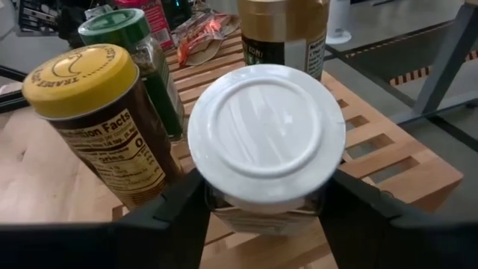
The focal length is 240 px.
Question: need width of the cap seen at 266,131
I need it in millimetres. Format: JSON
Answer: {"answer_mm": 50}

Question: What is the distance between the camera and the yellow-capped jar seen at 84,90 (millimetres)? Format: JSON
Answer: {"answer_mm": 101}

